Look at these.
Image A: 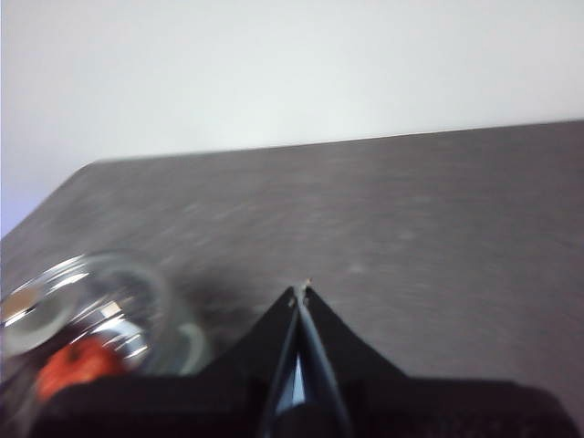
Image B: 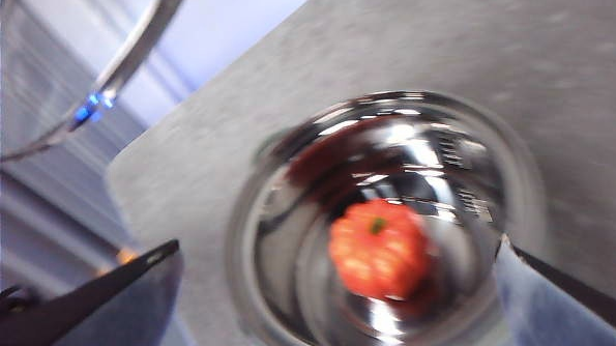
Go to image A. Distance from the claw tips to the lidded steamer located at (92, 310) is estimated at 44.6 cm.
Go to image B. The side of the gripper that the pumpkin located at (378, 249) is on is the right.
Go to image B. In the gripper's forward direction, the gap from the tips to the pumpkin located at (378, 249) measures 18.7 cm.
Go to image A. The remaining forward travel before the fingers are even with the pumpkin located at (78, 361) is 21.9 cm.
